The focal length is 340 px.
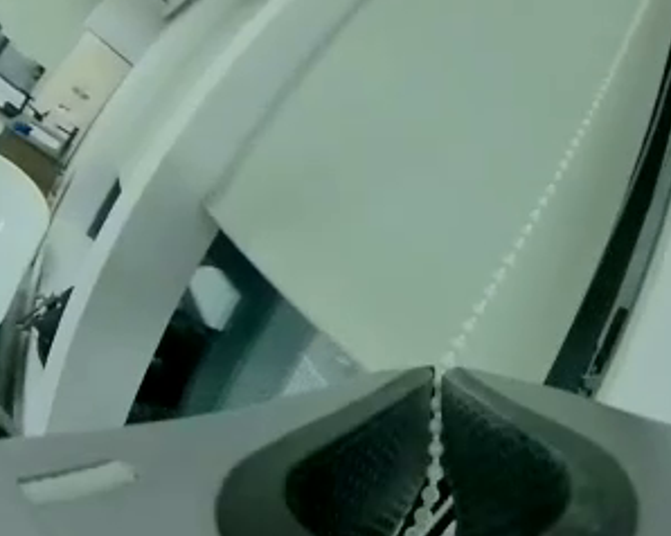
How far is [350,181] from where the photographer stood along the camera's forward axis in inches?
18.32

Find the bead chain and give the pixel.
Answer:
[546,199]

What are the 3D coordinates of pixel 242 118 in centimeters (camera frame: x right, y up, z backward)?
(-20.6, 29.9, -68.4)

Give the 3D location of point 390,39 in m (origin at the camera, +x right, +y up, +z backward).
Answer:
(0.079, 0.417, -0.536)

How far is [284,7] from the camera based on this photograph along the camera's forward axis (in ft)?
2.039

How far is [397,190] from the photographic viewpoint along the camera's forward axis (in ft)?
1.322

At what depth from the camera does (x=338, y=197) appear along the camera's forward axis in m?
0.469

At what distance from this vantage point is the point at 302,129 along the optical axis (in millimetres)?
595

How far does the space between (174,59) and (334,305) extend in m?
2.084

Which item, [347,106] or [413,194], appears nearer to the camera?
[413,194]

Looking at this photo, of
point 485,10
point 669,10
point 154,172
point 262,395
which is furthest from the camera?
point 262,395

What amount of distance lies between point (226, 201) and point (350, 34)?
0.431 metres

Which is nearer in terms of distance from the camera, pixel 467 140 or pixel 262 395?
pixel 467 140

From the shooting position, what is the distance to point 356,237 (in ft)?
1.383

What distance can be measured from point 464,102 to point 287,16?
19.38 inches

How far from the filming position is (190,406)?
1038 millimetres

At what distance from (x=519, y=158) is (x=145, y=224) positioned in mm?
675

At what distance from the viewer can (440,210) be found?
338 millimetres
